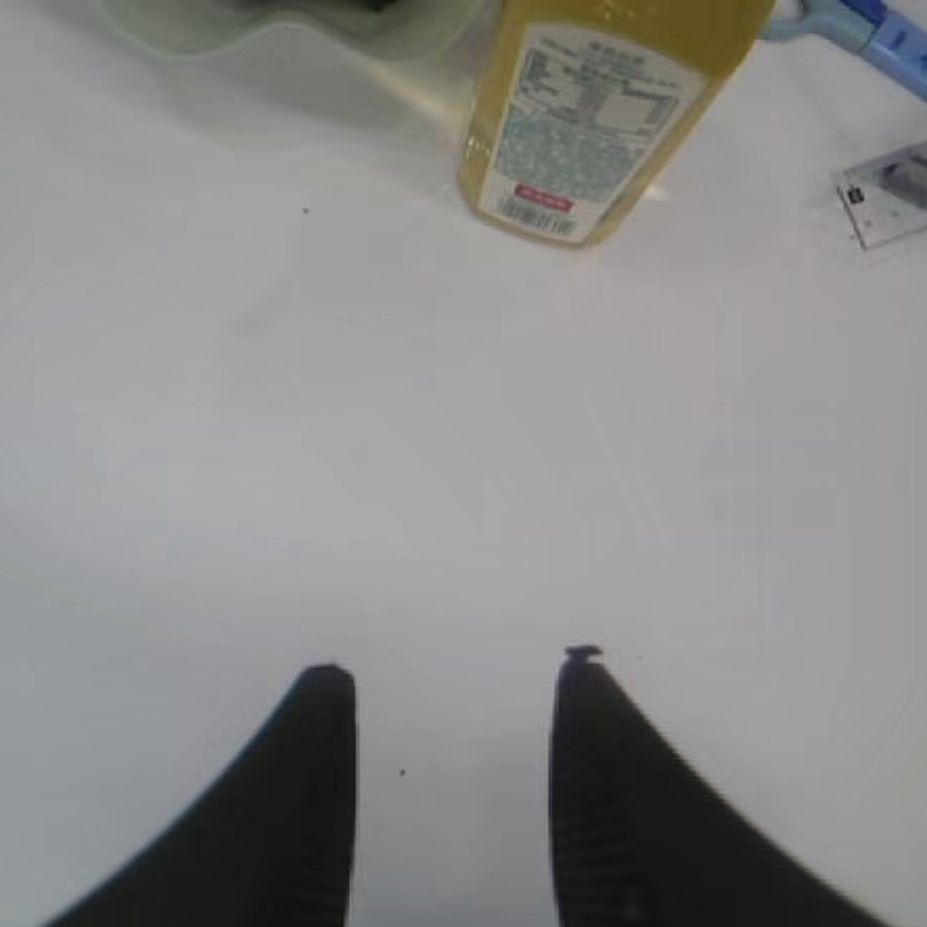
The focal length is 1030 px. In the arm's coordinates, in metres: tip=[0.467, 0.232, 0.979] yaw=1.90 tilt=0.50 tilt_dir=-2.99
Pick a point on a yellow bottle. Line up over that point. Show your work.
Yellow bottle: at (595, 88)
Going straight down, the gripper lands at: (382, 646)
Error right in the image ~ 0.045 m
Error up in the image ~ 0.137 m
Image right, in the arm's axes = (cos(yaw), sin(yaw)) = (cos(1.90), sin(1.90)) = (-0.323, 0.946)
Image up, in the arm's axes = (-sin(yaw), cos(yaw)) = (-0.946, -0.323)
Move = error right * image right + error up * image up = 0.045 * (-0.323, 0.946) + 0.137 * (-0.946, -0.323) = (-0.144, -0.002) m
Goal = tip + move = (0.467, 0.232) + (-0.144, -0.002) = (0.323, 0.230) m
Length of the move = sqrt((-0.144)**2 + (-0.002)**2) = 0.144 m
Lined up to begin with (within 0.02 m)? 0.144 >= 0.02, so no
